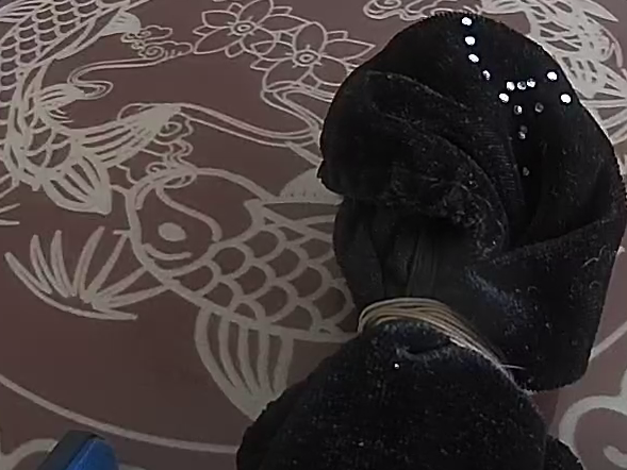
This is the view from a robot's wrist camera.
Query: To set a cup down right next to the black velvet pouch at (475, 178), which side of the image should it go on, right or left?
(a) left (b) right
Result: b
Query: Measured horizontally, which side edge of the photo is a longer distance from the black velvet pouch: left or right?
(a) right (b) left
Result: b
